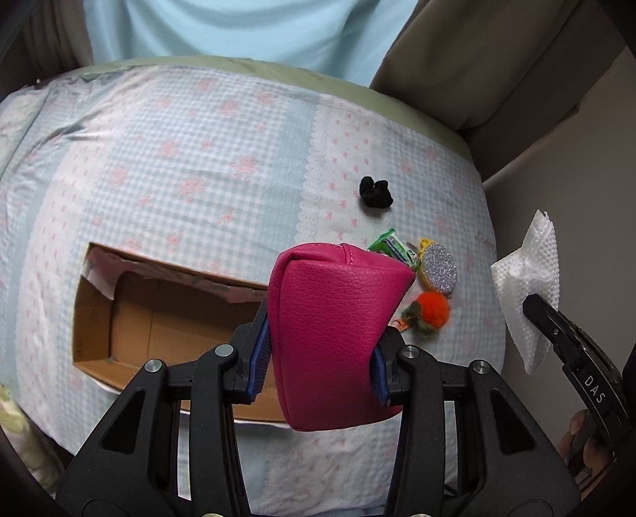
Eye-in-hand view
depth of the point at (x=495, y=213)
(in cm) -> Roughly 73 cm.
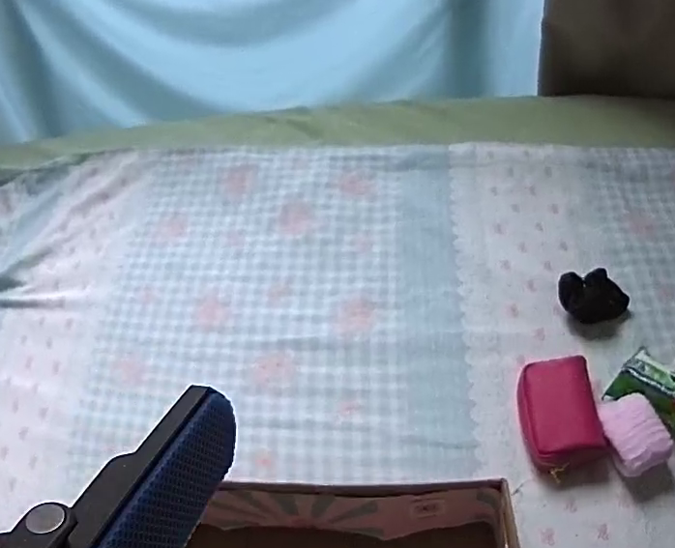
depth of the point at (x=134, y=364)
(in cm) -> Roughly 65 cm.
